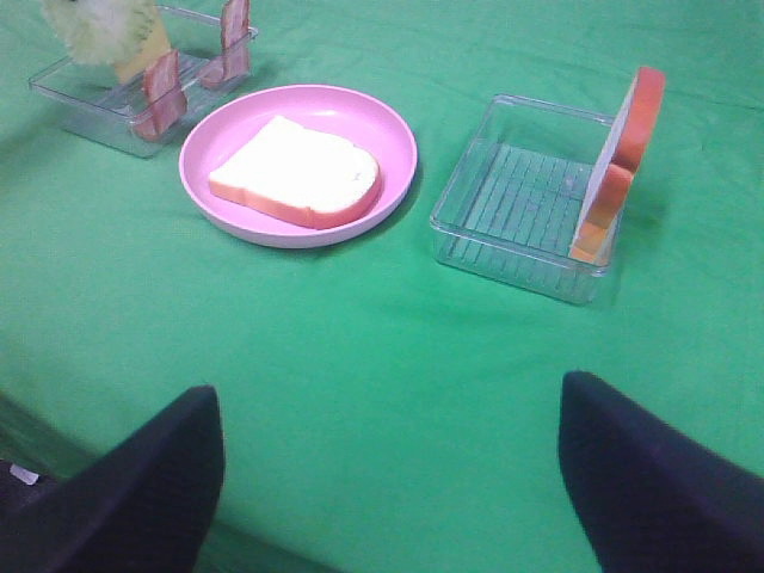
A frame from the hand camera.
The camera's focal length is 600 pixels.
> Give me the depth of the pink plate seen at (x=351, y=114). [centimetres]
58.8 centimetres
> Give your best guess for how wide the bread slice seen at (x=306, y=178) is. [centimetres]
12.9 centimetres
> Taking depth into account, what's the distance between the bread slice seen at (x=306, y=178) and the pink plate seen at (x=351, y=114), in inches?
4.7 inches
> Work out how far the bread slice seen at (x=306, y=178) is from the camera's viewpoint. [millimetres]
501 millimetres
